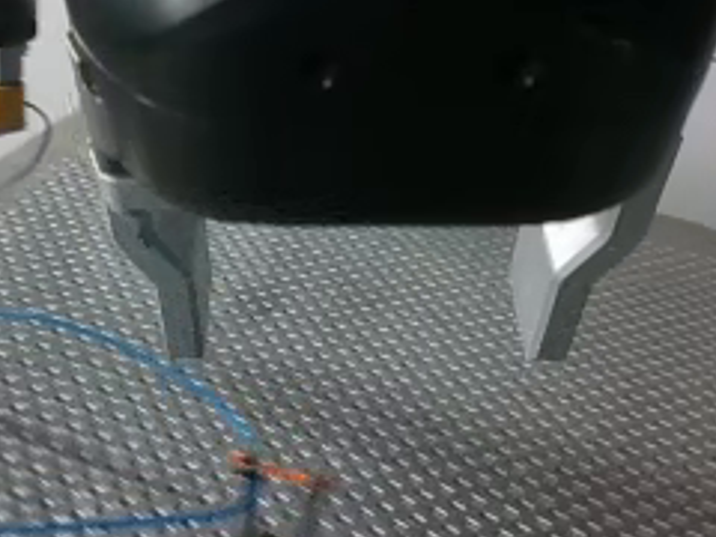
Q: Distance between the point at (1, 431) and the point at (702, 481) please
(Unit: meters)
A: My estimate is 0.453 m.
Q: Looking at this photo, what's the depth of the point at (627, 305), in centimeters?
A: Somewhere near 78.3 cm.
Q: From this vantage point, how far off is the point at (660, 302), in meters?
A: That's 0.794 m.
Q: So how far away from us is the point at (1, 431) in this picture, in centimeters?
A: The depth is 54.6 cm.
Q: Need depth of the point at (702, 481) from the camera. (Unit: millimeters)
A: Estimated at 615 mm.
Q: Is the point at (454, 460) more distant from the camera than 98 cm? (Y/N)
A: N
